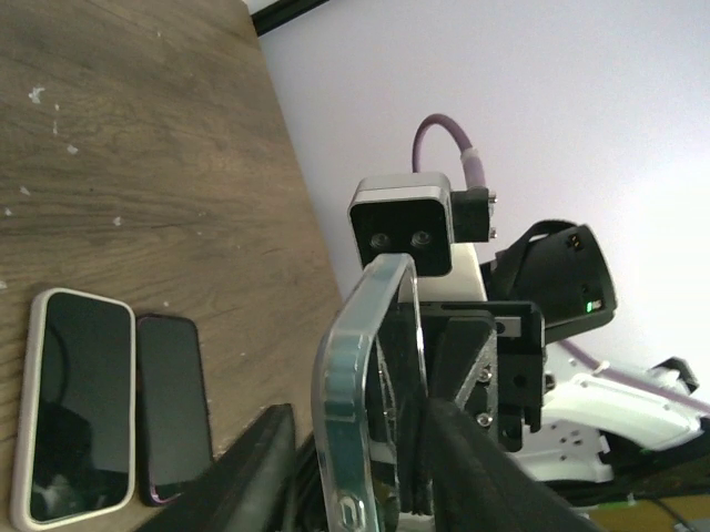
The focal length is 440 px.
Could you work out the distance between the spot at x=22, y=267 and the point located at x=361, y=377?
31.2 cm
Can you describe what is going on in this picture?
Two phones lie side by side on a brown surface, with a pale wall behind. A clear, teal-tinted curved object stands up near the dark gripper fingers at the bottom. Another robot arm with white and black parts reaches in from the right.
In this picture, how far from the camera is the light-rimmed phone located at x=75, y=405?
29.0 cm
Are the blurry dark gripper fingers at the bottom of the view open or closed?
The gripper is open, with its fingers apart.
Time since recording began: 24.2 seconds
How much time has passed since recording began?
24.2 seconds
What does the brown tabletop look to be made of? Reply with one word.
Wood
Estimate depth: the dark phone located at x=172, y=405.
36.6 cm
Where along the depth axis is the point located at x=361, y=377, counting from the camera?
8.4 cm
